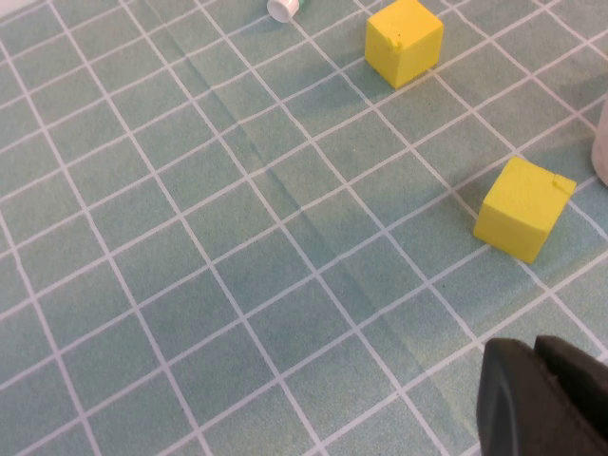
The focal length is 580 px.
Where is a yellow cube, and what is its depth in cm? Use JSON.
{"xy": [404, 33], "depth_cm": 35.9}
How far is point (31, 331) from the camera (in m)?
0.33
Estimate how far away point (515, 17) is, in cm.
40.4
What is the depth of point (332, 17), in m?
0.42
